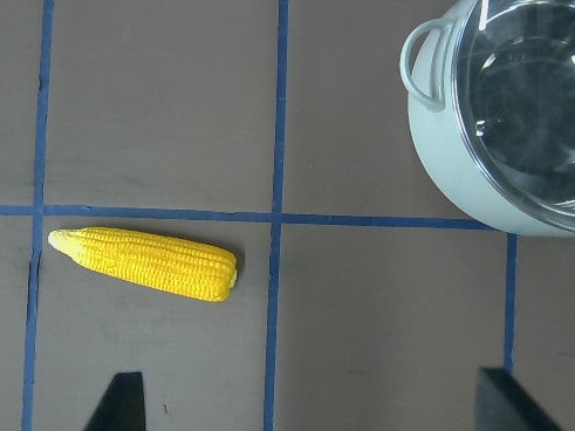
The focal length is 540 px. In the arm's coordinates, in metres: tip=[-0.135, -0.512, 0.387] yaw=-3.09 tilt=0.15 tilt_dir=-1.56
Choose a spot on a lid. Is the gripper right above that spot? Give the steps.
Lid: at (545, 89)
Going straight down, the gripper lands at: (273, 261)
Error right in the picture ≈ 0.252 m
Error up in the picture ≈ 0.162 m
Picture right, in the arm's axes = (cos(yaw), sin(yaw)) = (cos(-3.09), sin(-3.09)) = (-0.999, -0.052)
Picture up, in the arm's axes = (-sin(yaw), cos(yaw)) = (0.052, -0.999)
Move = error right × picture right + error up × picture up = 0.252 × (-0.999, -0.052) + 0.162 × (0.052, -0.999) = (-0.243, -0.175) m
New position = tip + move = (-0.135, -0.512) + (-0.243, -0.175) = (-0.378, -0.687) m
Distance to move = √((-0.243)² + (-0.175)²) = 0.299 m
Lined up (within 0.02 m)? 0.299 ≥ 0.02, so no
